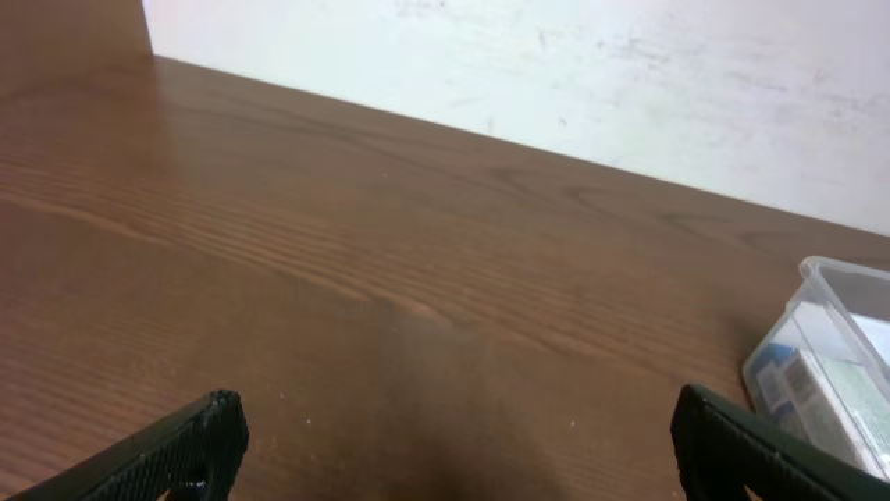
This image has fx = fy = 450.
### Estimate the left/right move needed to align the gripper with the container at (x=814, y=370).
Maybe 22.3 cm right.

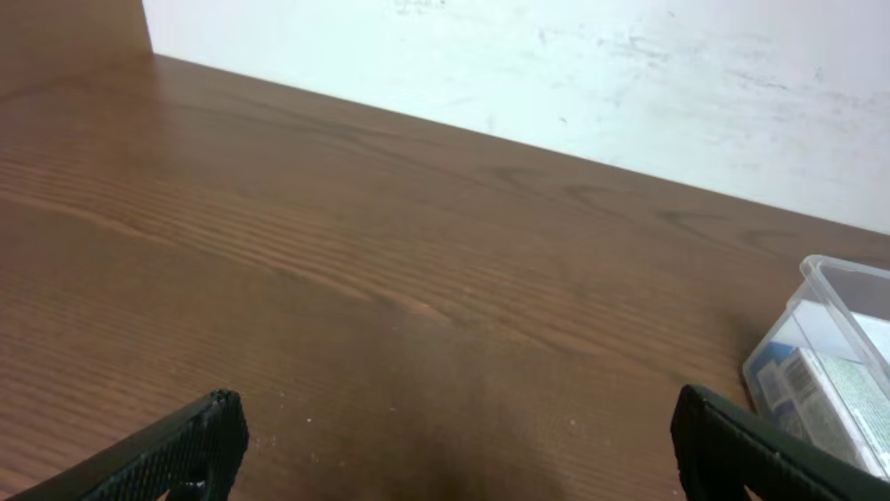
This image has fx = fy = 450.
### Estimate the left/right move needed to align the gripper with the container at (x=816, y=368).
Maybe 22.4 cm right.

